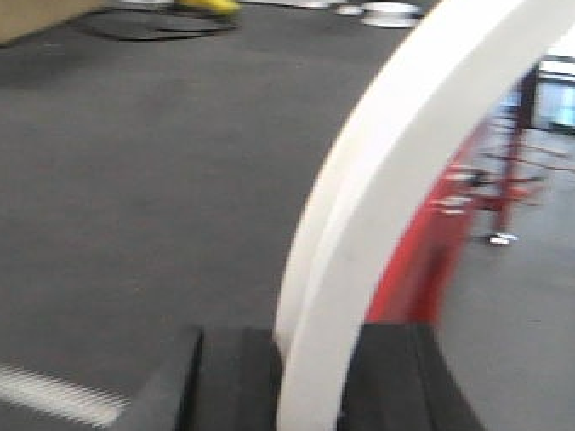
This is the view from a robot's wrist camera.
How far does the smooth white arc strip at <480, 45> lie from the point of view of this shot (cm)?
Roughly 9.0 centimetres.

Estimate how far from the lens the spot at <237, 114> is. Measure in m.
Roughly 1.234 metres.

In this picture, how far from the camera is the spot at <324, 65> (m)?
Roughly 1.475 metres.

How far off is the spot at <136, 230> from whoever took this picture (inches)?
Roughly 35.7 inches.

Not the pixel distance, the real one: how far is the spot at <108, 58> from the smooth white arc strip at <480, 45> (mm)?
Roughly 1451 millimetres.

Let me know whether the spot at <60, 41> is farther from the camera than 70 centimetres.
Yes.

